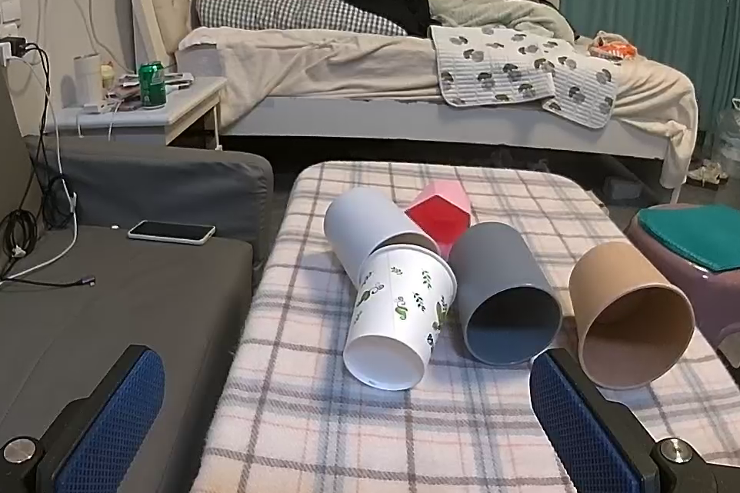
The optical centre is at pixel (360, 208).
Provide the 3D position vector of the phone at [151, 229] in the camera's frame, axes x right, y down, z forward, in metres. (-0.372, 0.018, 0.859)
